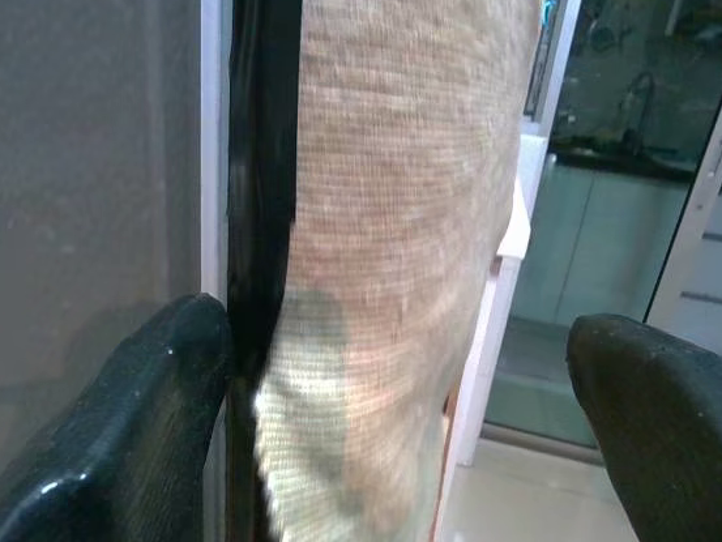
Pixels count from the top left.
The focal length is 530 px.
Work out how far the surface at column 601, row 443 is from the camera's viewpoint. No need to be exact.
about 91 mm

Estimate the true distance between the surface at column 392, row 205 and the surface at column 393, row 159. No need to be exact.
about 9 mm

What distance is the surface at column 393, row 159 from the camera at? No need to be exact.
about 100 mm

How far do you reckon the surface at column 344, row 456 is from the surface at column 721, row 58? No need to be exact.
about 1232 mm

What distance separates the surface at column 392, row 205 from the camera? No need to be exact.
about 104 mm

What is the distance between the camera and the surface at column 277, row 310? No need to be exact.
about 102 mm

